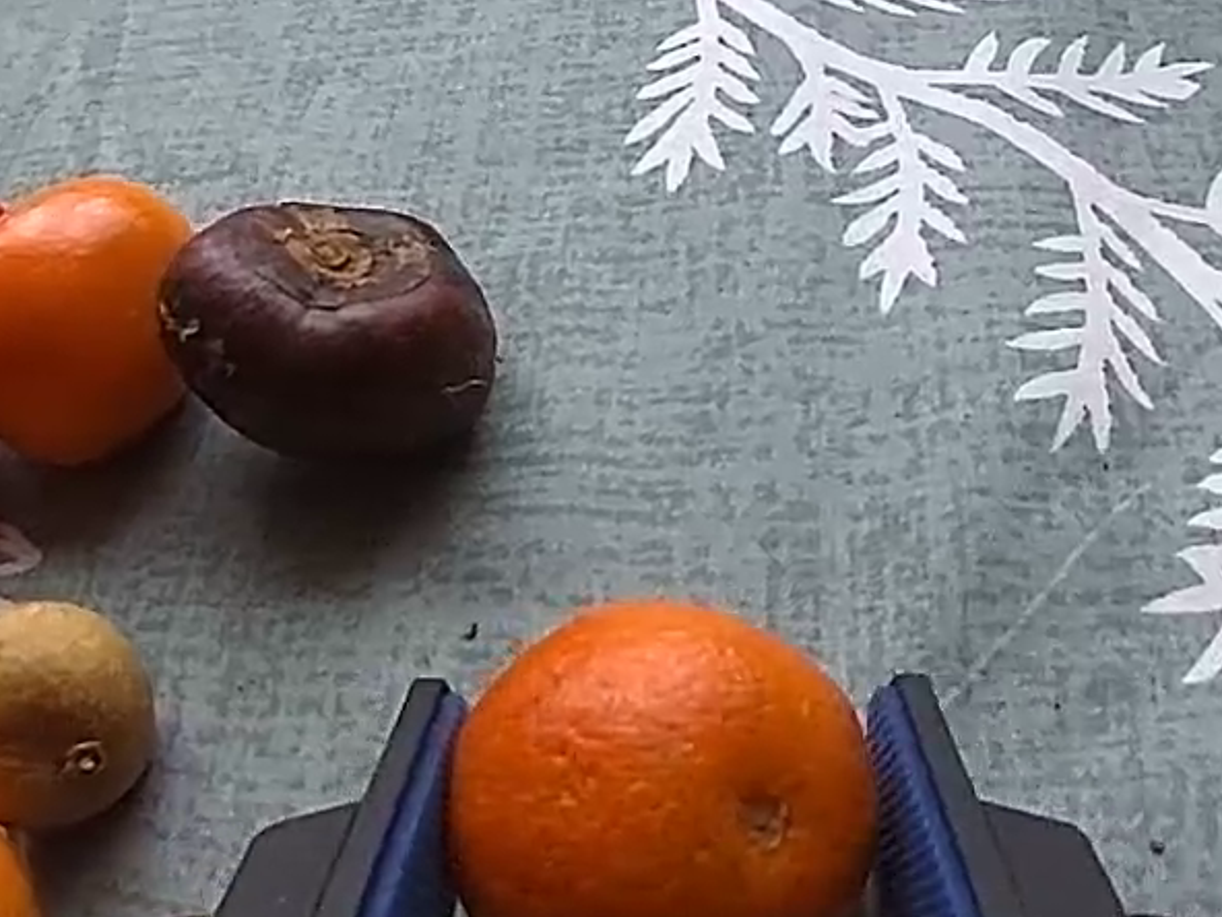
1. quick one: does the dark wrinkled fruit at 331,335 move right or left to get to the firm orange at 56,343?
left
2. Is the dark wrinkled fruit at 331,335 wider than what fits between fingers that open to 1 inch? Reply YES or NO.
YES.
